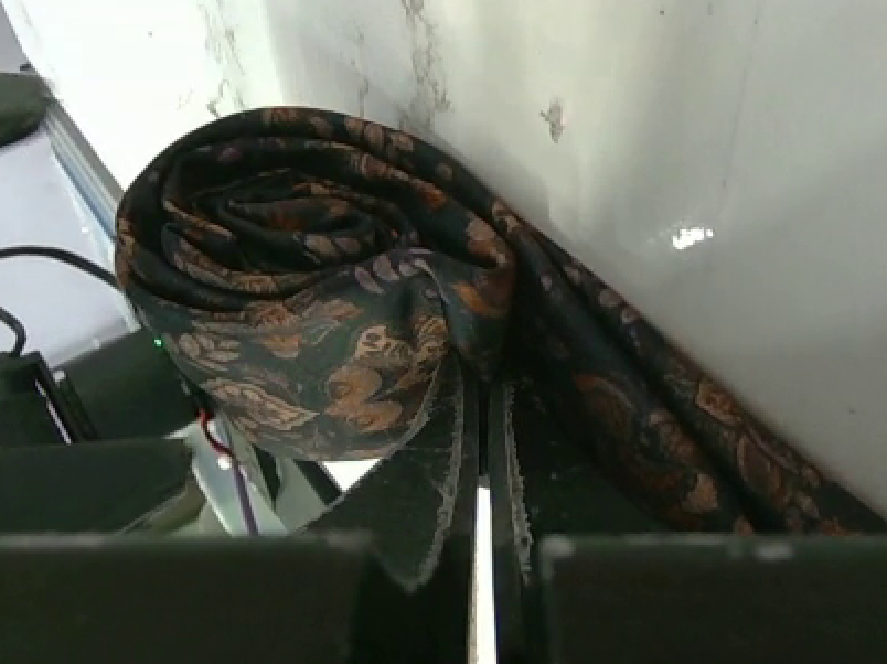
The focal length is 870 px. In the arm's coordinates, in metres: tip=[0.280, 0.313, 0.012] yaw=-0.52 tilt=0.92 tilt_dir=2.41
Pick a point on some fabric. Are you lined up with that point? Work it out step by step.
Fabric: pixel (307, 252)
Spot straight below the gripper: (517, 360)
Error right in the image ≈ -0.020 m
Error up in the image ≈ 0.024 m
Image right, in the arm's axes = (cos(yaw), sin(yaw)) = (cos(-0.52), sin(-0.52)) = (0.868, -0.497)
Image up, in the arm's axes = (-sin(yaw), cos(yaw)) = (0.497, 0.868)
Move = error right · image right + error up · image up = -0.020 · (0.868, -0.497) + 0.024 · (0.497, 0.868) = (-0.005, 0.031) m
New position = tip + move = (0.280, 0.313) + (-0.005, 0.031) = (0.275, 0.344) m
Distance to move = √((-0.005)² + 0.031²) = 0.031 m
Lined up (within 0.02 m)? 0.031 ≥ 0.02, so no
